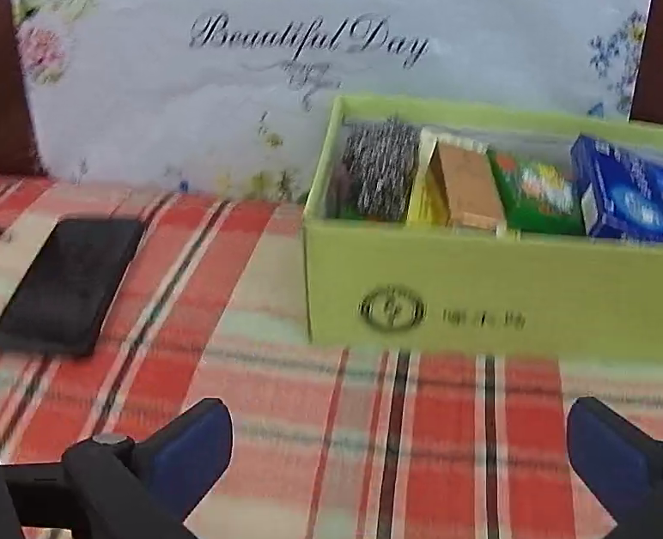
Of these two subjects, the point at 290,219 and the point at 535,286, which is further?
the point at 290,219

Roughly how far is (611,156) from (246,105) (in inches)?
10.68

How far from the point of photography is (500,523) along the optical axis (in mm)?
279

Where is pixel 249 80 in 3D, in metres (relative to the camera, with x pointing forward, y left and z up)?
(0.465, 0.064, 0.142)

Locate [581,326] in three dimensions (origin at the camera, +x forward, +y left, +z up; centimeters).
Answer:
(34.3, -14.2, -3.3)

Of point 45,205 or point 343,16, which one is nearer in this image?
point 343,16

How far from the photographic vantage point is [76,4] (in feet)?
1.446

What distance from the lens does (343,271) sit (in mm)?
336

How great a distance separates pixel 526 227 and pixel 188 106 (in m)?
0.282

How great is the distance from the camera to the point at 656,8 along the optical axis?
0.381 metres

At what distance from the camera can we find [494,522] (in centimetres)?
28.0

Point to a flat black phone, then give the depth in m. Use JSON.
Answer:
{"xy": [72, 284], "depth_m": 0.403}

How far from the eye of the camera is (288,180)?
0.510 metres

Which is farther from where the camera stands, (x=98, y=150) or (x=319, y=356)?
(x=98, y=150)

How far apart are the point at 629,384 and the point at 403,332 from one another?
0.140 metres

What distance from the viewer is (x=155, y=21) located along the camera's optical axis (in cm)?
44.4

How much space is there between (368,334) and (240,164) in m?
0.212

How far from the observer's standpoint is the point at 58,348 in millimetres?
358
